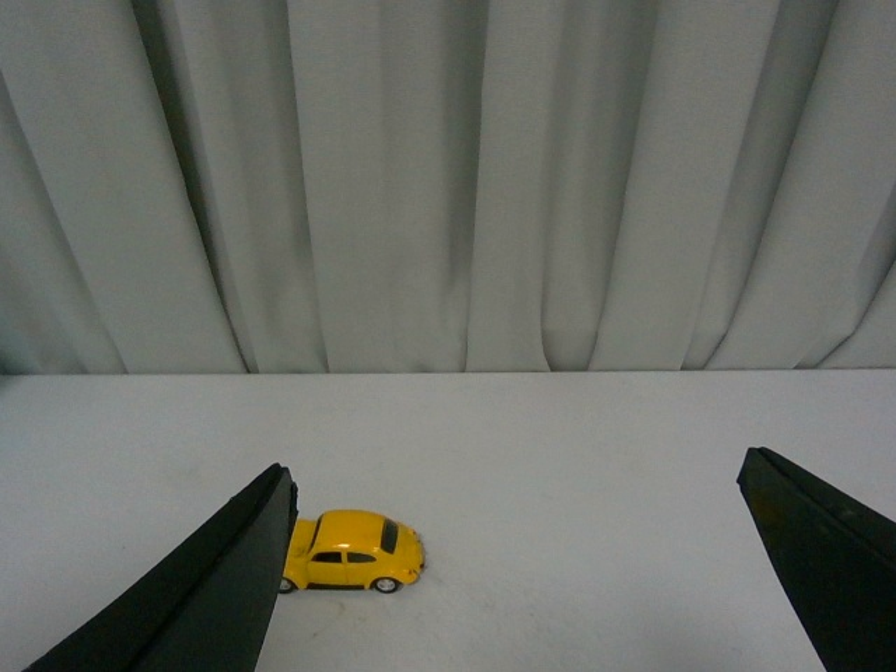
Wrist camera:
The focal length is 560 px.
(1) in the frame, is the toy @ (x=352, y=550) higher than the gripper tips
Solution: No.
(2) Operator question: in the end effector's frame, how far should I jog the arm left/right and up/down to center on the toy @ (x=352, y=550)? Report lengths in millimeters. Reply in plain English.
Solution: The sideways and vertical offset from the gripper's axis to the toy @ (x=352, y=550) is 71 mm to the left and 225 mm down.
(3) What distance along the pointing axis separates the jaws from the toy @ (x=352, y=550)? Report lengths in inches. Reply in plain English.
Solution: Moving straight along its axis, the tool tip reaches the level of the toy @ (x=352, y=550) after 6.6 in.
